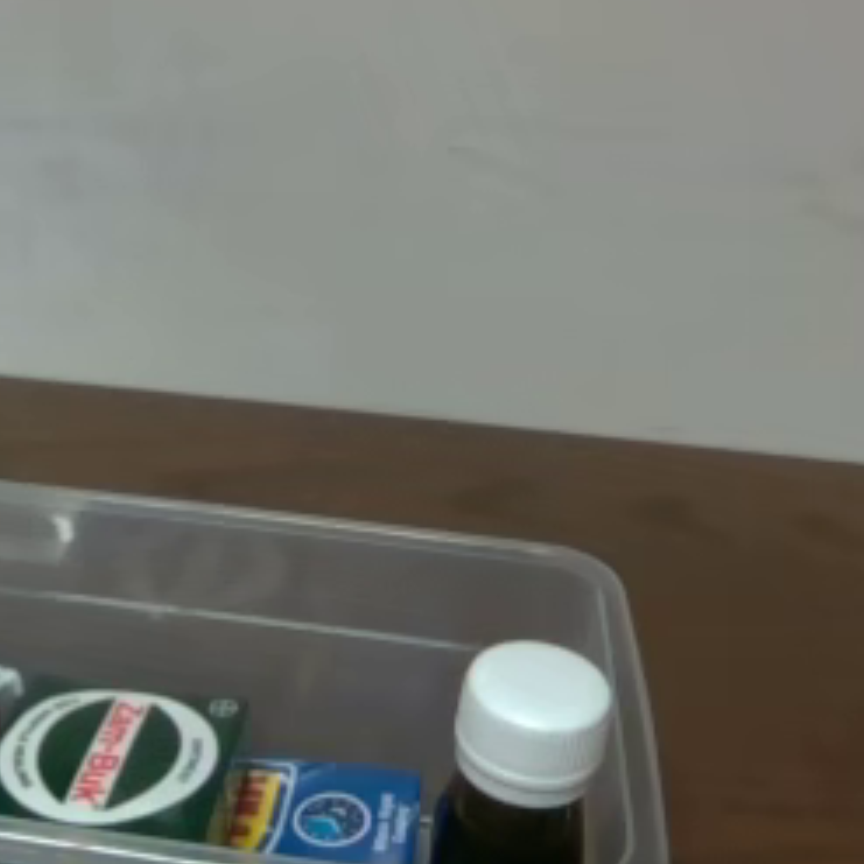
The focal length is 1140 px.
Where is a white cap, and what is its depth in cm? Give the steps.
Pixel: (533, 694)
Opposite edges: (515, 801), (550, 644)
Size in pixels = √((550 − 515)² + (801 − 644)²) = 161 px
Actual size ≈ 3.3 cm
Distance from the camera = focal length × actual size ÷ size in pixels = 1140 × 3.3 ÷ 161 = 23.4 cm
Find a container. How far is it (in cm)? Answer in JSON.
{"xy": [316, 617], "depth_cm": 32.8}
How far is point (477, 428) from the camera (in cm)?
61.1
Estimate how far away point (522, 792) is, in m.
0.226
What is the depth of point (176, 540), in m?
0.325
